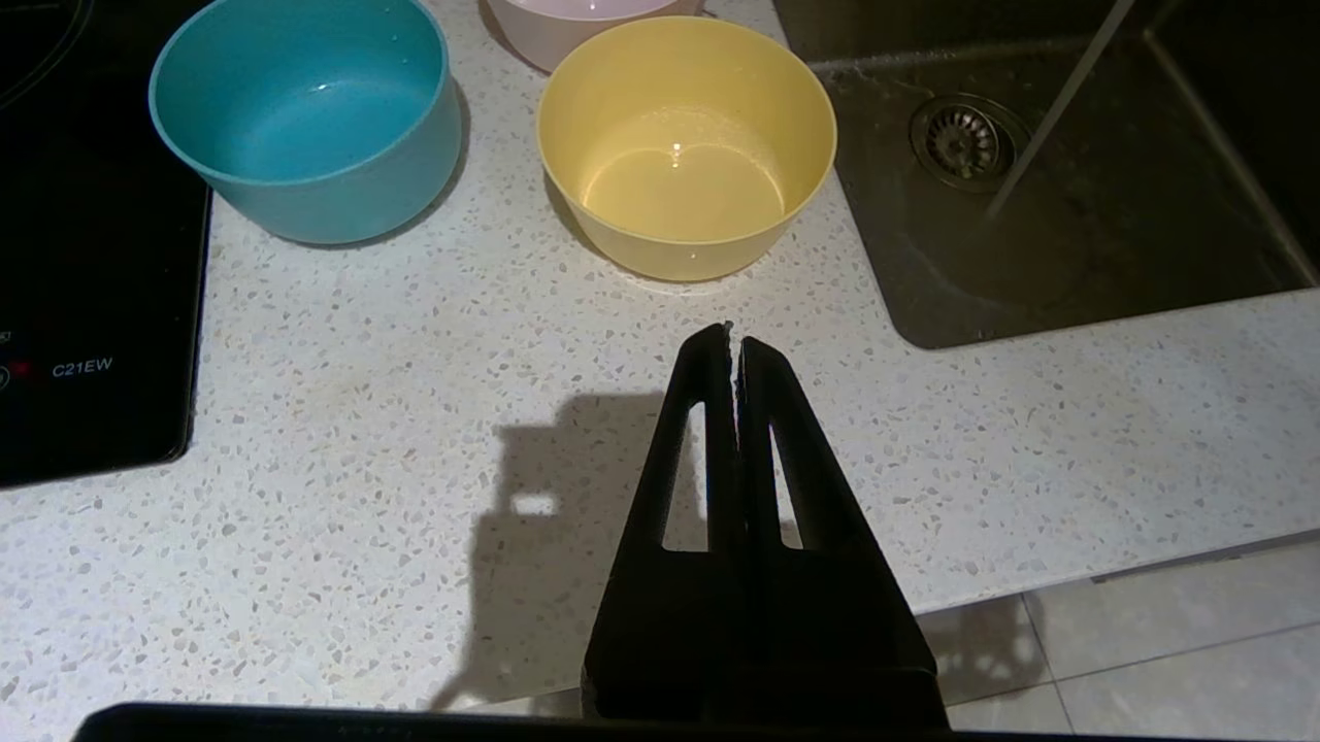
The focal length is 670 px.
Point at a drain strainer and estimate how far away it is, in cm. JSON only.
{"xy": [964, 132], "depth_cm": 35.8}
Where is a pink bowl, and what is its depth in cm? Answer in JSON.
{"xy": [533, 37], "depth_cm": 32.6}
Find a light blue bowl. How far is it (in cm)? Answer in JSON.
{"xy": [304, 91], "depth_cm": 32.9}
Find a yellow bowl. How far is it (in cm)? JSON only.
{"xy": [685, 122], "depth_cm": 33.4}
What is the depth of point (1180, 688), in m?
0.942
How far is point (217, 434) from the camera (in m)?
0.272
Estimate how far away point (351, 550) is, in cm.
25.5
